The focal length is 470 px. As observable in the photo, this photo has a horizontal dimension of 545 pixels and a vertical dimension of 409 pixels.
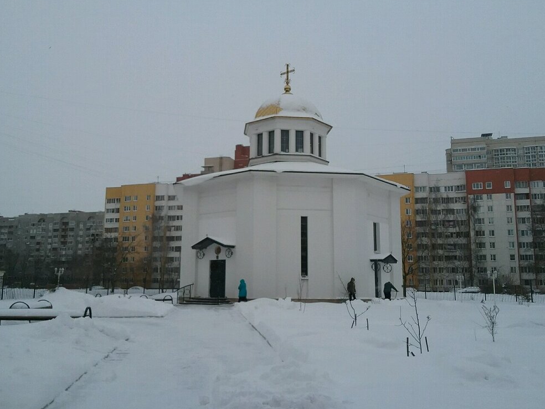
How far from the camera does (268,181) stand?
81.6 feet

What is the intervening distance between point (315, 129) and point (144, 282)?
112ft

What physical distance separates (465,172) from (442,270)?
13.6 metres

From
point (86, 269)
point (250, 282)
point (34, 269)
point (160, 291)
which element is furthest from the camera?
point (34, 269)

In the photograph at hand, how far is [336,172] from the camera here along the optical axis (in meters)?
25.2

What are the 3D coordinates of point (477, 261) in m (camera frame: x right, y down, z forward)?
(24.15, 6.75, 55.71)

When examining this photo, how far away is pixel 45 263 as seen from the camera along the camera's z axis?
78.4m

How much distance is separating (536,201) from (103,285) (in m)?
53.1

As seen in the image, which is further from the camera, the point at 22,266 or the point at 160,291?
the point at 22,266

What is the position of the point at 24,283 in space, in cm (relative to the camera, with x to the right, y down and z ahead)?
(-1782, 567, 3385)

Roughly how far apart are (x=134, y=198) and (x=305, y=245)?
50717 millimetres

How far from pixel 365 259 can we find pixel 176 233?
151ft

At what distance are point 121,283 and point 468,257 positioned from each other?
1700 inches

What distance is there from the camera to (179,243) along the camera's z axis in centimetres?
6694

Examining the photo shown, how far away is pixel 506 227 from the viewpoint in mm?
57984

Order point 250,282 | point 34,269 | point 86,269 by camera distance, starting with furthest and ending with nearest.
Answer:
point 34,269, point 86,269, point 250,282

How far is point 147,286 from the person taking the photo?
64.1 meters

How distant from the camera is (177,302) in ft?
82.0

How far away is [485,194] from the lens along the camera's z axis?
59099 mm

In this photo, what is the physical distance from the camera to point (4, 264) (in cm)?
7754

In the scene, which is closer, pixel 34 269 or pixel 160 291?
pixel 160 291

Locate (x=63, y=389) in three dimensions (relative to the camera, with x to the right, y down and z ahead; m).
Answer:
(-2.77, 2.45, 6.25)

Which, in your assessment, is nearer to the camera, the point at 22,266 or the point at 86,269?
the point at 22,266
